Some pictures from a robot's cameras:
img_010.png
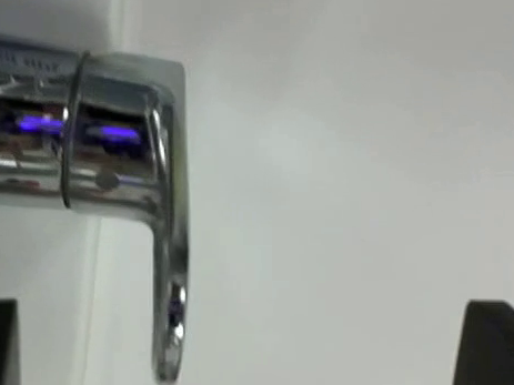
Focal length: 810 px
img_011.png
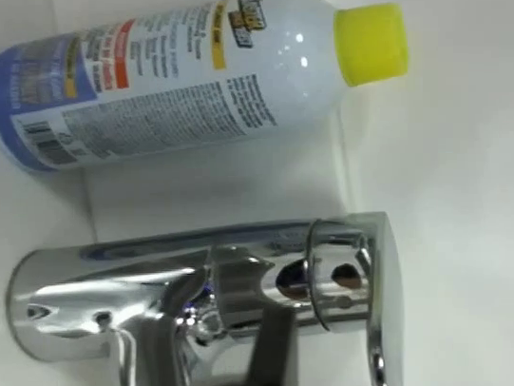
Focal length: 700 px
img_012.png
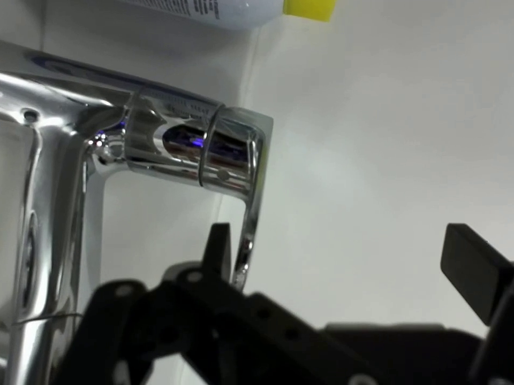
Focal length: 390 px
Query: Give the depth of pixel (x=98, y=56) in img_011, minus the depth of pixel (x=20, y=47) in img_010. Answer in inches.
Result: 3.4
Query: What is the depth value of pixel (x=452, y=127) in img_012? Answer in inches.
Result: 11.1
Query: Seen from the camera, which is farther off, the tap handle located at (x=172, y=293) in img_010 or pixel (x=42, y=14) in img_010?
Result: pixel (x=42, y=14) in img_010
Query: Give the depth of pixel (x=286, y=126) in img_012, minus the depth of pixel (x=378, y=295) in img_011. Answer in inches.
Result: 1.6
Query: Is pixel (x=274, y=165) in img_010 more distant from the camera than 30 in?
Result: no
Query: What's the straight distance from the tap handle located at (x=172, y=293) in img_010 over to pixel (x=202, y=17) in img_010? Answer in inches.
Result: 6.3
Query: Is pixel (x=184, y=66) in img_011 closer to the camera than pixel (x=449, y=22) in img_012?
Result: no
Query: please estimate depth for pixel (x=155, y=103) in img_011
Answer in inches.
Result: 13.1
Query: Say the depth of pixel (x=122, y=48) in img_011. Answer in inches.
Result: 13.3
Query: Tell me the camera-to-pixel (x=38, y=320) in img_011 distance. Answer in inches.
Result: 13.9
